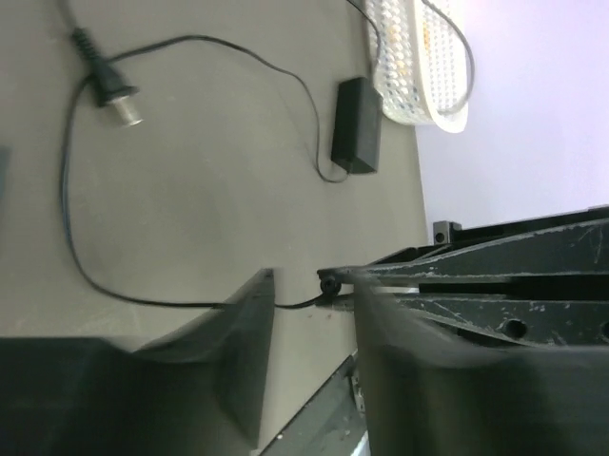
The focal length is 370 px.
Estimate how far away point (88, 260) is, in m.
0.224
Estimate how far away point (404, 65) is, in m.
0.488
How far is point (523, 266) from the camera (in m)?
0.152
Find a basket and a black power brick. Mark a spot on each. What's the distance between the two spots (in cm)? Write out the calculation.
Basket: pixel (422, 68), depth ≈ 47.0 cm
Black power brick: pixel (356, 142), depth ≈ 43.4 cm
Offset in the image plane ≈ 13.6 cm
Depth offset = 47.0 - 43.4 = 3.6 cm
Total distance = √(offset in the image plane² + depth offset²) = √(13.6² + 3.6²) = 14.1 cm
